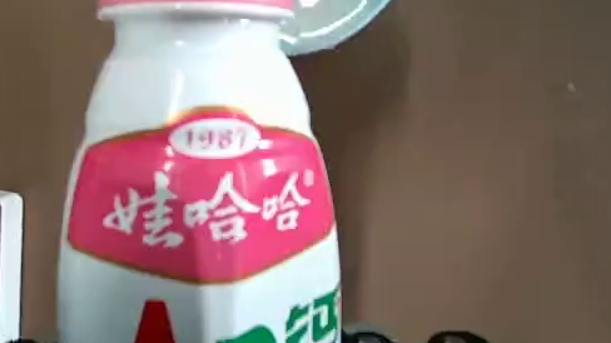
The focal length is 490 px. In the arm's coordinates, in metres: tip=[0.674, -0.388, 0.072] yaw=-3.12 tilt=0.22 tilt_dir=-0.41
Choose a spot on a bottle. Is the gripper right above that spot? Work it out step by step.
Bottle: at (197, 203)
Spot straight below the gripper: (271, 237)
Gap right in the image ≈ 0.014 m (measured in the arm's xy plane; from this camera angle, the point appears left of the landing spot)
Gap up in the image ≈ 0.042 m
Image right, in the arm's axes = (cos(yaw), sin(yaw)) = (cos(-3.12), sin(-3.12)) = (-1.000, -0.022)
Image up, in the arm's axes = (-sin(yaw), cos(yaw)) = (0.022, -1.000)
Move = gap right × image right + gap up × image up = 0.014 × (-1.000, -0.022) + 0.042 × (0.022, -1.000) = (-0.013, -0.042) m
Goal = tip + move = (0.674, -0.388) + (-0.013, -0.042) = (0.661, -0.430) m
Length of the move = √((-0.013)² + (-0.042)²) = 0.044 m
Lined up (within 0.02 m)? 0.044 ≥ 0.02, so no
